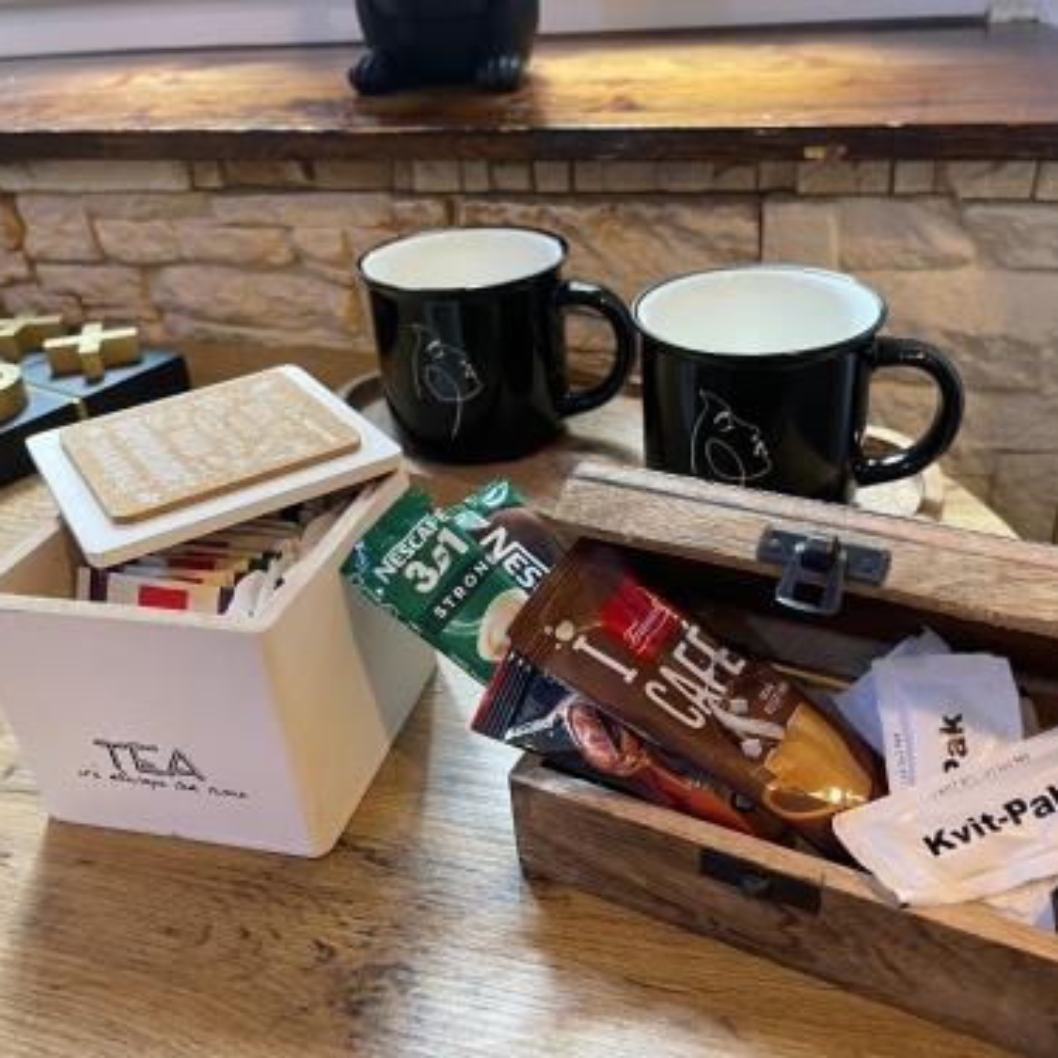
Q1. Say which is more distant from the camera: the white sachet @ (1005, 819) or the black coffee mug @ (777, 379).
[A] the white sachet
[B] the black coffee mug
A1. [B] the black coffee mug

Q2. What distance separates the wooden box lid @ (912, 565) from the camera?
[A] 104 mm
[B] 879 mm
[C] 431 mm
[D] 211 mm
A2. [C] 431 mm

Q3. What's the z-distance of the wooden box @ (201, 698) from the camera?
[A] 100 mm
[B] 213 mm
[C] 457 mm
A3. [C] 457 mm

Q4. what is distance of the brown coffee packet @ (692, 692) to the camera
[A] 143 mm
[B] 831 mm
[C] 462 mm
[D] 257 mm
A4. [C] 462 mm

